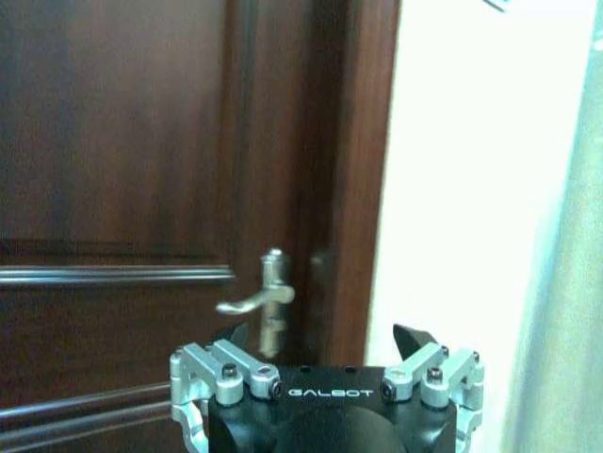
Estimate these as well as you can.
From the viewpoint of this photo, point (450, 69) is 659 mm away.
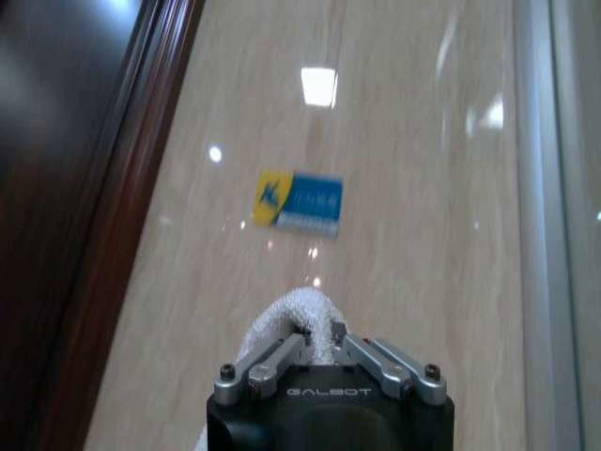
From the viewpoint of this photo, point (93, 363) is 400 mm away.
